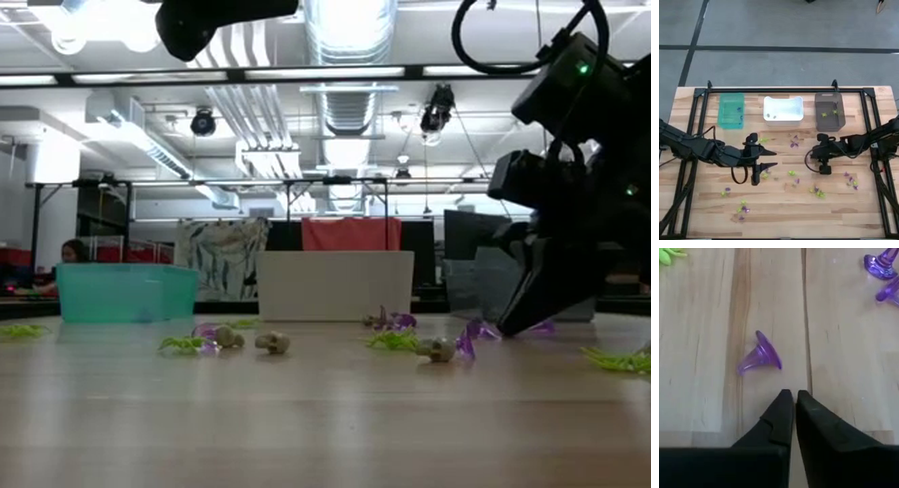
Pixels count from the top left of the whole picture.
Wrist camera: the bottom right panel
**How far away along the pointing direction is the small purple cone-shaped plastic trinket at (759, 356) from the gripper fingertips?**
Still 1.5 centimetres.

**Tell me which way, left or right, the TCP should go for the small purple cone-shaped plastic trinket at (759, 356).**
That's left.

